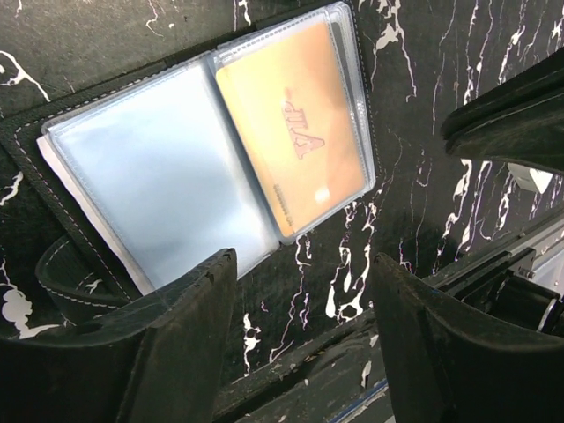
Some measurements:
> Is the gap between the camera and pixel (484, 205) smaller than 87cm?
Yep
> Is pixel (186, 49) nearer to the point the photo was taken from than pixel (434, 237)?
Yep
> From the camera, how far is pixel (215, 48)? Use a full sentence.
The estimated depth of pixel (215, 48) from the camera is 15.4cm.
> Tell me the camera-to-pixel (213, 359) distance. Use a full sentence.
Measured from the camera, pixel (213, 359) is 11.8cm away.
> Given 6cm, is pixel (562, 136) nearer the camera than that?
Nope
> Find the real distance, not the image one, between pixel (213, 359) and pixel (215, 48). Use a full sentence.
Taking depth into account, pixel (213, 359) and pixel (215, 48) are 11.7cm apart.
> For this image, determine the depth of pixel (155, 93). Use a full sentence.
Pixel (155, 93) sits 13.7cm from the camera.
